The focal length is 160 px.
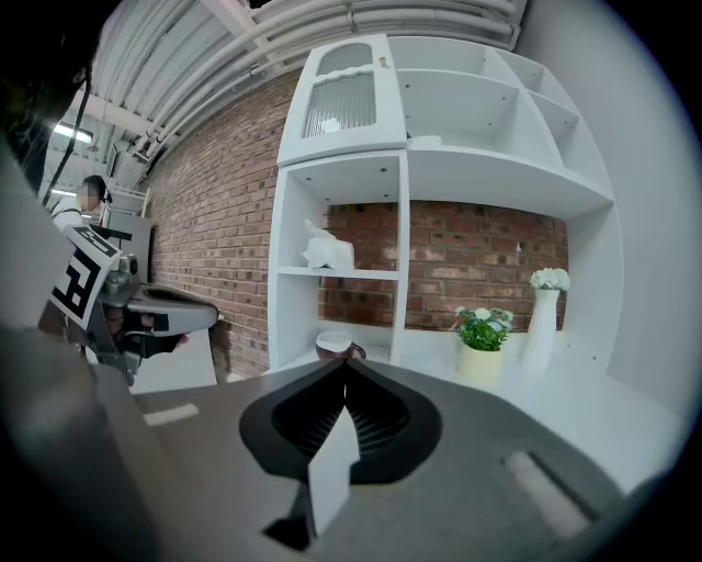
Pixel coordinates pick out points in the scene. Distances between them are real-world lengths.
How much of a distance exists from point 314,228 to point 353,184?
19.4cm

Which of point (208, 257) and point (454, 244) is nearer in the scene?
point (454, 244)

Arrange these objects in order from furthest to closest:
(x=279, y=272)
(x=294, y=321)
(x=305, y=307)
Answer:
(x=305, y=307)
(x=294, y=321)
(x=279, y=272)

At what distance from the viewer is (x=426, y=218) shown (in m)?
0.54

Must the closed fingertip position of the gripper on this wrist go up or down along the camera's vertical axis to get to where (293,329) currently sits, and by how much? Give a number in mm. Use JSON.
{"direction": "down", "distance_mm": 80}

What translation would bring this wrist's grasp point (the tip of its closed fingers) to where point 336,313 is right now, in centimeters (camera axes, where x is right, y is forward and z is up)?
(-5.0, 52.3, -8.1)

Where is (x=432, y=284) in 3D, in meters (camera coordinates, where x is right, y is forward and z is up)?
(0.286, 0.544, -0.022)

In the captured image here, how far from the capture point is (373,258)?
59.0 centimetres

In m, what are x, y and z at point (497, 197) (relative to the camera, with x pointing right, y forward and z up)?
(0.433, 0.365, 0.241)

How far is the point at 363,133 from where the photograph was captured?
272 mm

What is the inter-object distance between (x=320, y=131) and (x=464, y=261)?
1.916 feet

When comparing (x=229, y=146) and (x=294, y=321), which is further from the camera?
(x=229, y=146)

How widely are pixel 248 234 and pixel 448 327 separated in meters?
0.96

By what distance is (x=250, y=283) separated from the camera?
28.79 inches

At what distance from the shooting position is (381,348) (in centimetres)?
49.2

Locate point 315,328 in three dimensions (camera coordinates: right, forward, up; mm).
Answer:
(-118, 531, -166)

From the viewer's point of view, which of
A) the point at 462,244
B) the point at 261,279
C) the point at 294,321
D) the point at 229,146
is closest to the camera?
the point at 294,321

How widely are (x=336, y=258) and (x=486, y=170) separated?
0.39 metres

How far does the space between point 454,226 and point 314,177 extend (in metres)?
0.49

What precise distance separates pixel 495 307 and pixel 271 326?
0.72 metres

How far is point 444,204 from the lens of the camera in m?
0.52

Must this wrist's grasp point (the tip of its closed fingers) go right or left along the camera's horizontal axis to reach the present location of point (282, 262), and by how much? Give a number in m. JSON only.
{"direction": "left", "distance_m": 0.146}

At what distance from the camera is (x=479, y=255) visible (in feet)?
1.64

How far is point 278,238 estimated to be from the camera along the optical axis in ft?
1.11

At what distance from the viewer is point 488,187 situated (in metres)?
0.33

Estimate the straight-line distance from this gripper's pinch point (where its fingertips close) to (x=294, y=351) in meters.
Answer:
0.36

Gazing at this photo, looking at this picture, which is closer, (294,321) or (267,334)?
(294,321)
